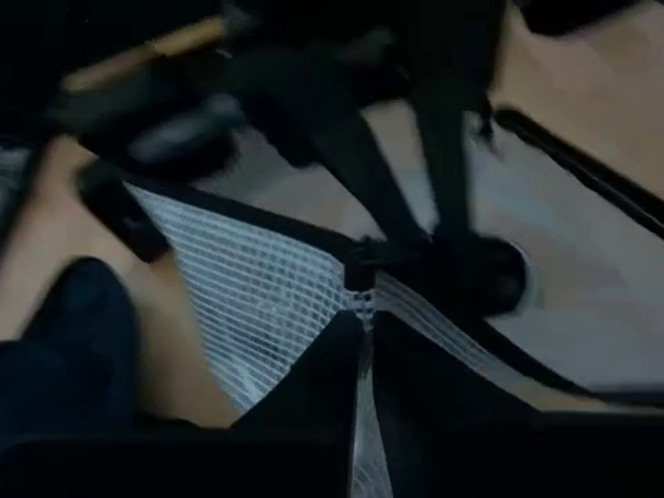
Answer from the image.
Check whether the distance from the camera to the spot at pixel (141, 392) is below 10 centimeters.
no
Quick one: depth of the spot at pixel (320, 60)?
13.7 centimeters
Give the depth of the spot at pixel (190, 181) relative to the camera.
17.0 centimeters
